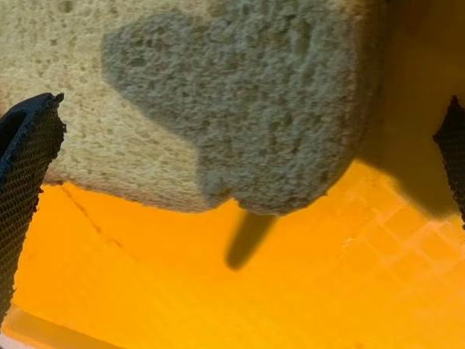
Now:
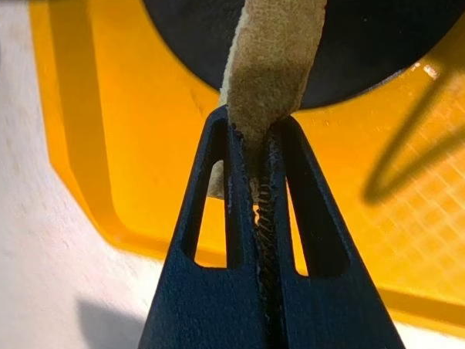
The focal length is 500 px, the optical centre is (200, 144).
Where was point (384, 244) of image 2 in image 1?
out of view
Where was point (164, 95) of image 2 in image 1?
hidden
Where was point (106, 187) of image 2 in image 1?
out of view
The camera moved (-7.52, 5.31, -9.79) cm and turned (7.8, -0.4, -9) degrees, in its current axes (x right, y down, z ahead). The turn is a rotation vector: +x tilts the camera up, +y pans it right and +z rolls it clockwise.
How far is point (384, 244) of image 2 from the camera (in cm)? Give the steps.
Same point in image 1: out of view, so can't triangulate
Depth: about 26.3 cm
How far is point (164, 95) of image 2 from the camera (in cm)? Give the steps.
Same point in image 1: hidden, so can't triangulate
Depth: about 33.4 cm
